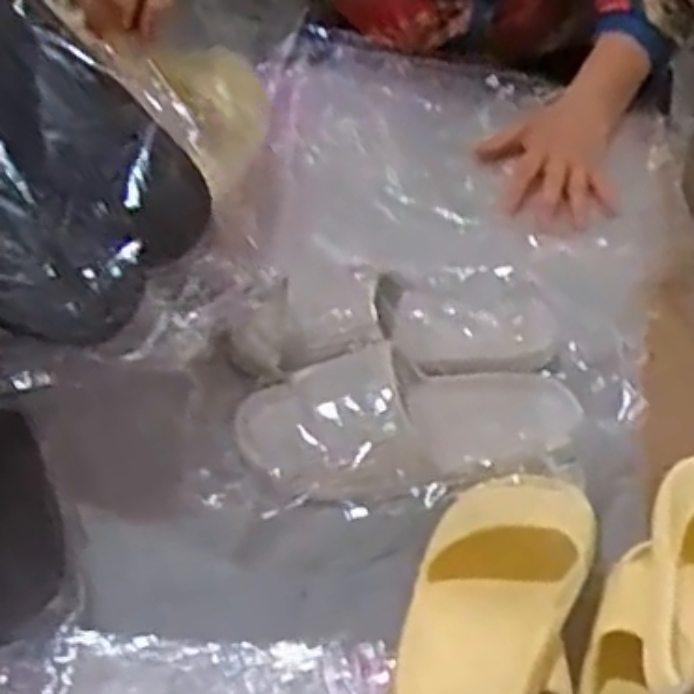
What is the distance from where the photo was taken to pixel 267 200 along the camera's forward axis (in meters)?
1.086

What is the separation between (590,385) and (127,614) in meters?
0.428

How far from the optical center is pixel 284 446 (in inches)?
33.96

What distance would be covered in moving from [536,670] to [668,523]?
0.174 m

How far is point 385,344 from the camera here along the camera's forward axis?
887 mm

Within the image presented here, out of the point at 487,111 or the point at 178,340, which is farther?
the point at 487,111

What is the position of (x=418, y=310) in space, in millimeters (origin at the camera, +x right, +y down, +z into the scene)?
(61, -31, 970)

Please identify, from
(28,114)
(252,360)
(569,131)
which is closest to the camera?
(28,114)

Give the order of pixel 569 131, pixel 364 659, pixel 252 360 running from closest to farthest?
pixel 364 659, pixel 252 360, pixel 569 131

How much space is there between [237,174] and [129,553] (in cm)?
39.4

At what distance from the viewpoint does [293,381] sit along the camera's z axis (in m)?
0.924

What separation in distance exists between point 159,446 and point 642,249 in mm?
479

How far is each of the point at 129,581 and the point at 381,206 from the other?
0.482 m

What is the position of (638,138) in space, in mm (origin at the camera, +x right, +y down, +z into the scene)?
(297, -211, 1169)

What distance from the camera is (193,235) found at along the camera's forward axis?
2.712ft

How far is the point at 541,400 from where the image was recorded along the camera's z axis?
0.905m

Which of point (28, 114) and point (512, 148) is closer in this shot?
point (28, 114)

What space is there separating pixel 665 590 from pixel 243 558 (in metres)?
0.300

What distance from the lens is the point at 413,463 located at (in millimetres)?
858

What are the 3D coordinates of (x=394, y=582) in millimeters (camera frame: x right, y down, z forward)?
(35, 173, 824)

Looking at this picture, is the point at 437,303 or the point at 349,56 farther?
the point at 349,56

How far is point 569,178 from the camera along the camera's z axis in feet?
3.702

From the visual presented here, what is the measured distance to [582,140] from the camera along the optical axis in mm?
1154
